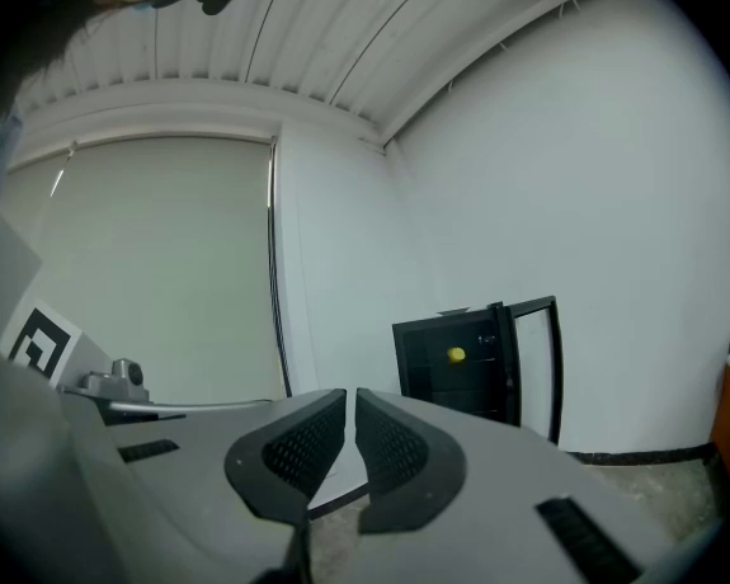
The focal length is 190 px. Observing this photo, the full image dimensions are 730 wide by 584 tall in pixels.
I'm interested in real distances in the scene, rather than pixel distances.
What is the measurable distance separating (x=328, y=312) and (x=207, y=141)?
156.3 centimetres

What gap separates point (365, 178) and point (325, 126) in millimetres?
611

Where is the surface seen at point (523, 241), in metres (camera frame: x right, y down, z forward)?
(0.896, -0.285, 0.899)

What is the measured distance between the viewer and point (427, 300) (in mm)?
1431

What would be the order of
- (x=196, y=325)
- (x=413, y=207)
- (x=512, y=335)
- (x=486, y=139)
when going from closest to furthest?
(x=512, y=335) < (x=196, y=325) < (x=486, y=139) < (x=413, y=207)

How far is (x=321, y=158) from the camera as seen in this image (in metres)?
1.208

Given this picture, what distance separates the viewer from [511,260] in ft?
3.184

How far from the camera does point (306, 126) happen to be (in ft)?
3.962

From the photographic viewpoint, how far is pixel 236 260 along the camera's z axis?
96.9 cm

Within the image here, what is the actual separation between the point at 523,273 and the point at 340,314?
106.1 cm

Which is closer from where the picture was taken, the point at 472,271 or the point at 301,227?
the point at 301,227

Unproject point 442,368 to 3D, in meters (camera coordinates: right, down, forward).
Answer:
(0.370, 0.363, 0.843)

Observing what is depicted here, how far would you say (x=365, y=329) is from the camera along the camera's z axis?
3.575 feet

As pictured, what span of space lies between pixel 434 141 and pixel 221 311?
74.24 inches

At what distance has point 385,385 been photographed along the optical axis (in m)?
1.081

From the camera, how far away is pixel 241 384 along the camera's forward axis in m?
0.847

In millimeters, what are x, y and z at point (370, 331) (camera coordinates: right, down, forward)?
(31, 234, 1104)

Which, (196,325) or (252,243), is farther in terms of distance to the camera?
(252,243)

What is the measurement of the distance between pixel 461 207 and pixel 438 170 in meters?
0.365

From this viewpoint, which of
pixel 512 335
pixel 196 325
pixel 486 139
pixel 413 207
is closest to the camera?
pixel 512 335

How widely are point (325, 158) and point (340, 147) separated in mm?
239

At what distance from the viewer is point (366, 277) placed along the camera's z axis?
1.177 metres

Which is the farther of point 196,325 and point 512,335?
point 196,325
